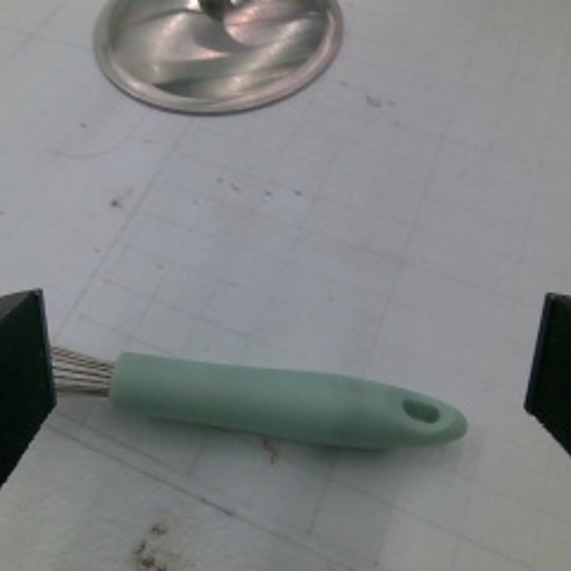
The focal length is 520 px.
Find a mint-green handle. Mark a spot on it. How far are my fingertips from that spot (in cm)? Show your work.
Where the fingertips would meet: at (284, 314), depth ≈ 11.2 cm
Mint-green handle: at (310, 408), depth ≈ 17.8 cm
Ahead = object depth − fingertip depth = 17.8 − 11.2 = 6.6 cm
Right of the fingertips ≈ 1.5 cm
Down from the fingertips ≈ 3.6 cm
Straight-line distance = √(ahead² + right² + down²) = √(6.6² + 1.5² + 3.6²) = 7.7 cm
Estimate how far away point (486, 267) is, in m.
0.224
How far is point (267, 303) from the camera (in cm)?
22.1
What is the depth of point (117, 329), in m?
0.218
